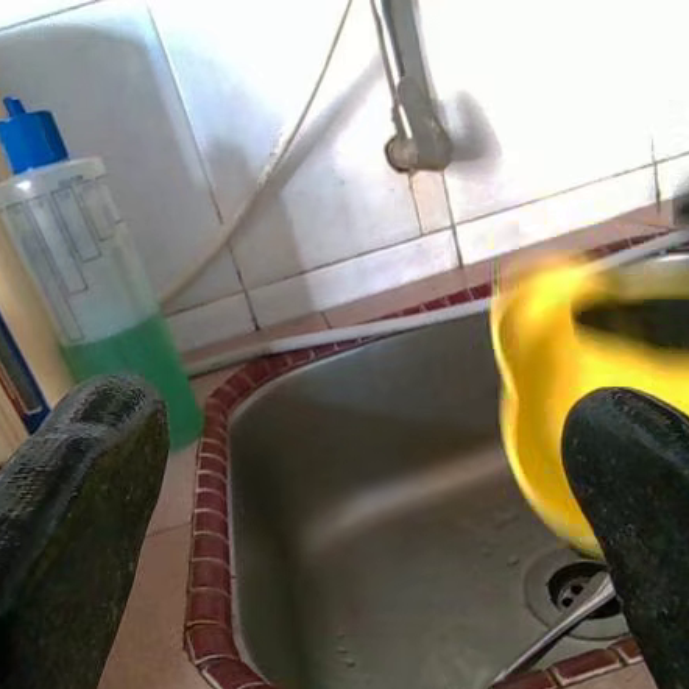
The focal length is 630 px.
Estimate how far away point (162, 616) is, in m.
0.248
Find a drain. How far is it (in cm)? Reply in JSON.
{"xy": [557, 577], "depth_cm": 41.0}
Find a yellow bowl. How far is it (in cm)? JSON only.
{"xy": [554, 359], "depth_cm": 25.2}
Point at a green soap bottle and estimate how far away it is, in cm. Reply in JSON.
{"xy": [58, 211], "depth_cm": 31.7}
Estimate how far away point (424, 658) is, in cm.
38.6
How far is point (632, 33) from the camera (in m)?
0.526
